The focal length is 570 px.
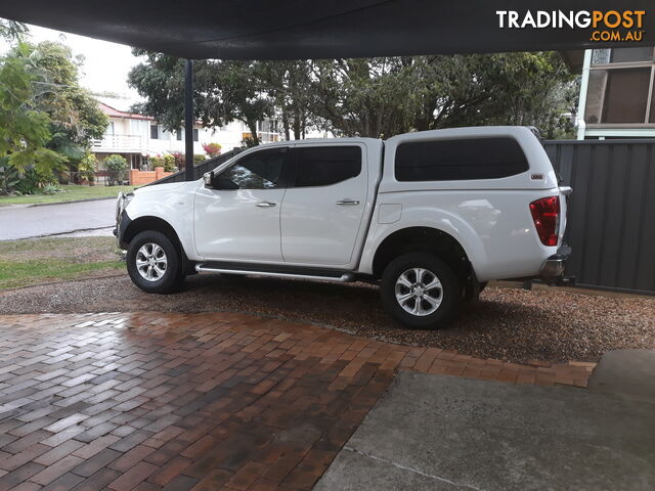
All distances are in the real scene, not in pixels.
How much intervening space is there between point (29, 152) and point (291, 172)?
355cm

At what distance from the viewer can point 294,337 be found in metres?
5.55

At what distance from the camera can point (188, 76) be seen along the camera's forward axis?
343 inches

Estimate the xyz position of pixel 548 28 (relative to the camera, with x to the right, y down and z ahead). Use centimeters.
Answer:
(185, -182, 481)

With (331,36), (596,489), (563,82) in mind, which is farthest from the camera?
(563,82)

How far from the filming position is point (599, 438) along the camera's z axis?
3531 mm

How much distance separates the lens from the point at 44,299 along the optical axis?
7340 millimetres

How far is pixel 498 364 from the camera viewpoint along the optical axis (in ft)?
16.0

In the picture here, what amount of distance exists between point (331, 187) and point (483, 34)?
2178 mm

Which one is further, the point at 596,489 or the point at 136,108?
the point at 136,108

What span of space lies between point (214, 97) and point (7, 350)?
12.4m

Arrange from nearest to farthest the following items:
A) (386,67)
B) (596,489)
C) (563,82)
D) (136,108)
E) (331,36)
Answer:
(596,489)
(331,36)
(386,67)
(563,82)
(136,108)

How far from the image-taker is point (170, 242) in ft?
23.3

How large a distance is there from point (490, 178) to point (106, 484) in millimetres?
4160

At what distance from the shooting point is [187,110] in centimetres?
907

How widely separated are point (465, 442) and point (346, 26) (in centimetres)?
375

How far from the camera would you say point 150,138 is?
5306cm

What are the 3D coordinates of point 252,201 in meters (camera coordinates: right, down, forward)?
(-0.87, -0.51, 6.63)

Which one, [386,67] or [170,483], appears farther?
[386,67]

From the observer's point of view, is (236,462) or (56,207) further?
(56,207)

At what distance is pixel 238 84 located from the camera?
14891mm

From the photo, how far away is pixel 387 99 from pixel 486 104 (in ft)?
18.7

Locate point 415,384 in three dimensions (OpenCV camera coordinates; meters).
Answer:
(0.67, 1.06, 4.40)
